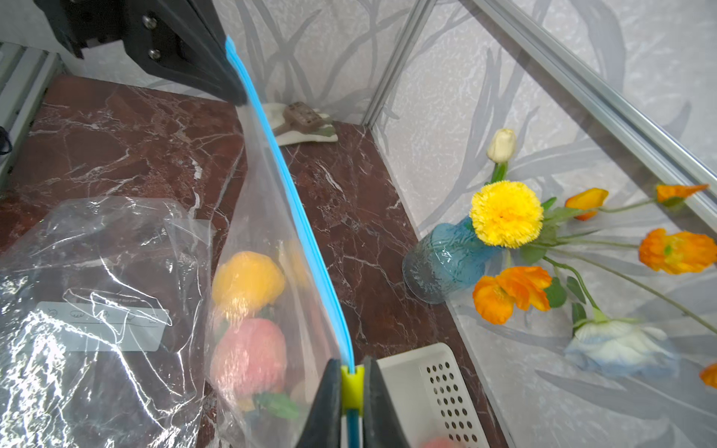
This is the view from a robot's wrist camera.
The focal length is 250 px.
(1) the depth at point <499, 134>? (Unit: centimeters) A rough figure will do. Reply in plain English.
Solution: Point <499, 134> appears at a camera distance of 36 cm.
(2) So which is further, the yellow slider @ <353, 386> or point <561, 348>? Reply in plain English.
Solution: Comparing point <561, 348> and the yellow slider @ <353, 386>, the more distant object is point <561, 348>.
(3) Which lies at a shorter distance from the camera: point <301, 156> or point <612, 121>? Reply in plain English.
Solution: Between point <612, 121> and point <301, 156>, the nearer to the camera turns out to be point <612, 121>.
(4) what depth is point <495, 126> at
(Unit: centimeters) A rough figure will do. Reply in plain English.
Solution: Relative to the camera, point <495, 126> sits at a depth of 49 cm.
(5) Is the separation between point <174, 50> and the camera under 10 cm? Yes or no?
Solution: No.
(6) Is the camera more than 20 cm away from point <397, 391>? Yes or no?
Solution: Yes.
